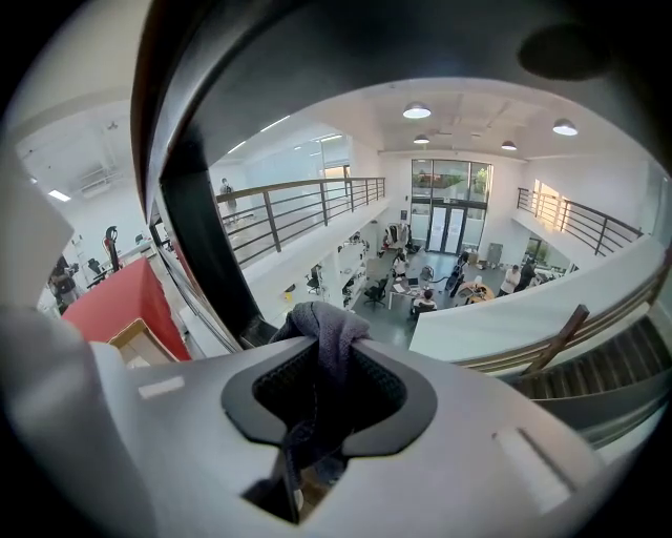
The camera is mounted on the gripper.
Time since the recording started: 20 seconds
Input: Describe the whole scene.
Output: A wide fisheye view looks down from an upper level into a bright, white-walled room where several people are gathered around desks. There are railings on the upper level, round ceiling lights and tall glass doors at the far end. In the foreground, a gripper holds a piece of dark fabric.
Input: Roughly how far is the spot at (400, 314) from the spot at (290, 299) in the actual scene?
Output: Approximately 3.43 m
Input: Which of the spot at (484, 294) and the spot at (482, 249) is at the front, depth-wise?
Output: The spot at (484, 294)
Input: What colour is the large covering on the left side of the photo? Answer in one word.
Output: Red
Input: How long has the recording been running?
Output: The recording has been running for 20 seconds.
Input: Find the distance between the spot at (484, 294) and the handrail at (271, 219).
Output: Approximately 4.56 m
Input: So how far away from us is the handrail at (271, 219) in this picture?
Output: Approximately 1.71 m
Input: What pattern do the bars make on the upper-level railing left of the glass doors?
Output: Horizontal parallel lines
